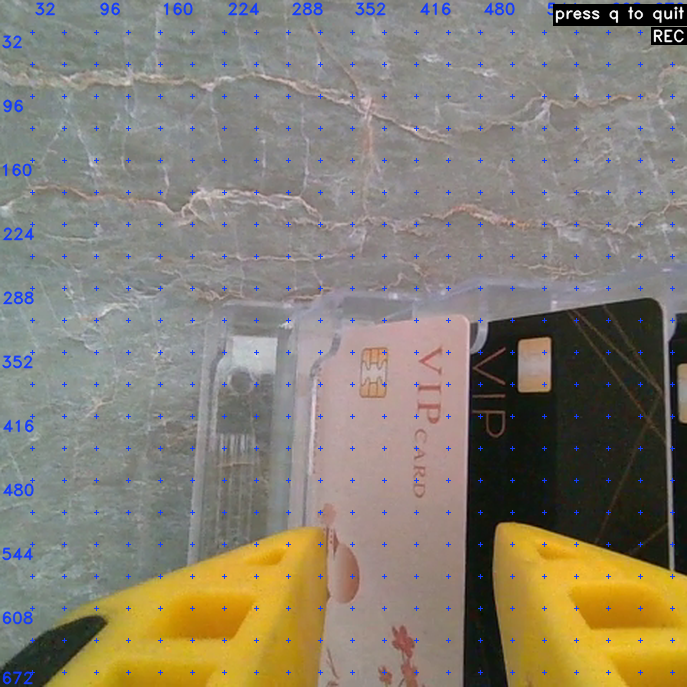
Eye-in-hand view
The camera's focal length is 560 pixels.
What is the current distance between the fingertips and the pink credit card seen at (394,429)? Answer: around 0.02 m
